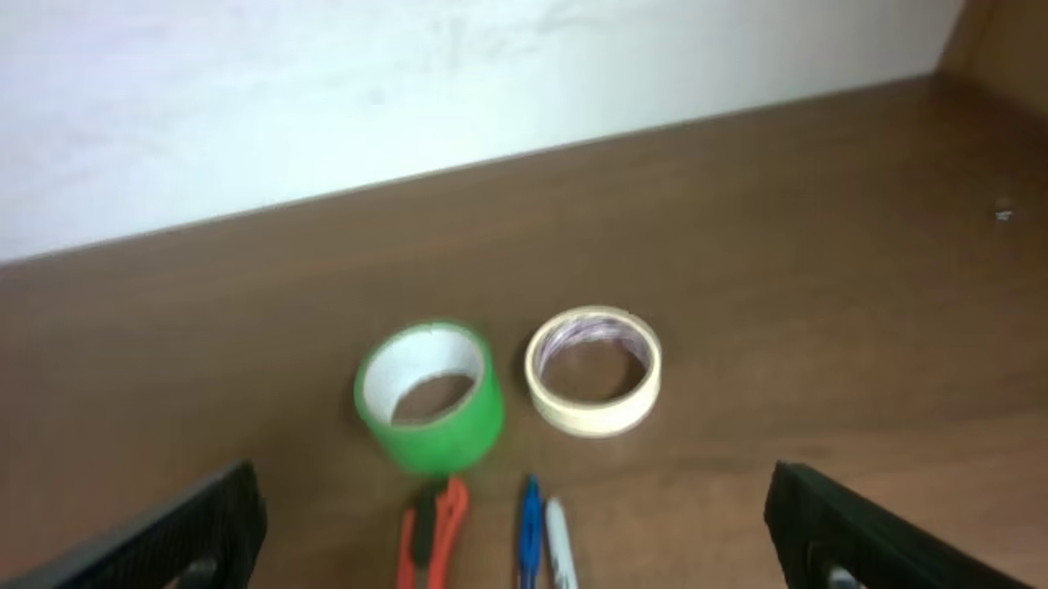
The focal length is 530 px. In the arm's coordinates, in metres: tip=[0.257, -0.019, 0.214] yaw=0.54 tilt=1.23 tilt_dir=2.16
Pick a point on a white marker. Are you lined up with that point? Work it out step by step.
White marker: at (562, 562)
Where the gripper would land, going straight down: below the image
Offset right in the image ~ -0.009 m
Offset up in the image ~ 0.057 m
Image right, in the arm's axes = (cos(yaw), sin(yaw)) = (cos(0.54), sin(0.54)) = (0.858, 0.514)
Image up, in the arm's axes = (-sin(yaw), cos(yaw)) = (-0.514, 0.858)
Move = offset right * image right + offset up * image up = -0.009 * (0.858, 0.514) + 0.057 * (-0.514, 0.858) = (-0.037, 0.044) m
Goal = tip + move = (0.257, -0.019) + (-0.037, 0.044) = (0.220, 0.025) m
Distance to move = sqrt((-0.037)**2 + 0.044**2) = 0.057 m
Lined up (within 0.02 m)? 0.057 >= 0.02, so no
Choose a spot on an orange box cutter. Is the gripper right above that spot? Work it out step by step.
Orange box cutter: at (431, 524)
Where the gripper would land, going straight down: below the image
Offset right in the image ~ -0.085 m
Offset up in the image ~ 0.082 m
Image right, in the arm's axes = (cos(yaw), sin(yaw)) = (cos(0.54), sin(0.54)) = (0.858, 0.514)
Image up, in the arm's axes = (-sin(yaw), cos(yaw)) = (-0.514, 0.858)
Move = offset right * image right + offset up * image up = -0.085 * (0.858, 0.514) + 0.082 * (-0.514, 0.858) = (-0.115, 0.027) m
Goal = tip + move = (0.257, -0.019) + (-0.115, 0.027) = (0.142, 0.008) m
Distance to move = sqrt((-0.115)**2 + 0.027**2) = 0.118 m
Lined up (within 0.02 m)? 0.118 >= 0.02, so no
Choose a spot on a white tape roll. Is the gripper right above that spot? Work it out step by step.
White tape roll: at (587, 324)
Where the gripper would land, going straight down: below the image
Offset right in the image ~ 0.018 m
Offset up in the image ~ 0.221 m
Image right, in the arm's axes = (cos(yaw), sin(yaw)) = (cos(0.54), sin(0.54)) = (0.858, 0.514)
Image up, in the arm's axes = (-sin(yaw), cos(yaw)) = (-0.514, 0.858)
Move = offset right * image right + offset up * image up = 0.018 * (0.858, 0.514) + 0.221 * (-0.514, 0.858) = (-0.098, 0.199) m
Goal = tip + move = (0.257, -0.019) + (-0.098, 0.199) = (0.159, 0.180) m
Distance to move = sqrt((-0.098)**2 + 0.199**2) = 0.222 m
Lined up (within 0.02 m)? 0.222 >= 0.02, so no
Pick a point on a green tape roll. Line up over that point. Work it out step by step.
Green tape roll: at (434, 447)
Where the gripper would land, going straight down: below the image
Offset right in the image ~ -0.082 m
Offset up in the image ~ 0.119 m
Image right, in the arm's axes = (cos(yaw), sin(yaw)) = (cos(0.54), sin(0.54)) = (0.858, 0.514)
Image up, in the arm's axes = (-sin(yaw), cos(yaw)) = (-0.514, 0.858)
Move = offset right * image right + offset up * image up = -0.082 * (0.858, 0.514) + 0.119 * (-0.514, 0.858) = (-0.132, 0.060) m
Goal = tip + move = (0.257, -0.019) + (-0.132, 0.060) = (0.125, 0.041) m
Distance to move = sqrt((-0.132)**2 + 0.060**2) = 0.145 m
Lined up before the move (within 0.02 m)? 0.145 >= 0.02, so no
